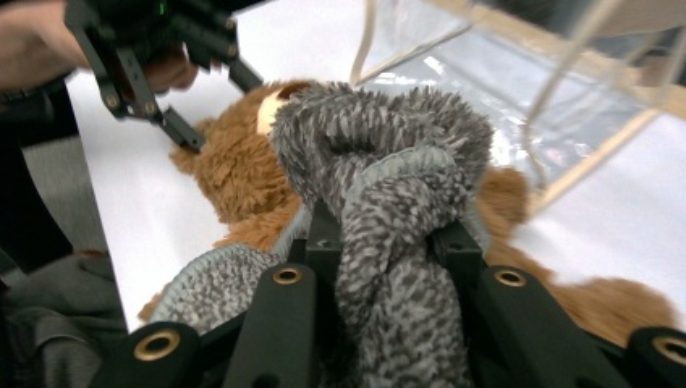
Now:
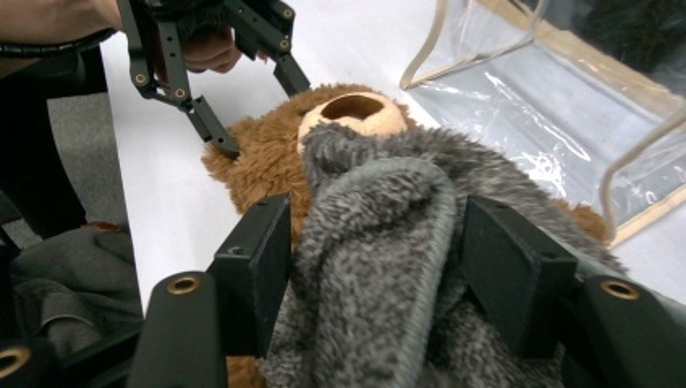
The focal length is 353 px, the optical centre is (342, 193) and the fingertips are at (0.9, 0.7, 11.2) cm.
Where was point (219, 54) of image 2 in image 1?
[177, 72]
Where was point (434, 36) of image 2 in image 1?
[370, 31]
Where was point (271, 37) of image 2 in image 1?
[219, 48]
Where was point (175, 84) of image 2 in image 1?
[143, 101]
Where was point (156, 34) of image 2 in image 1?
[118, 63]
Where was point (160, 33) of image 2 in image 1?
[121, 61]
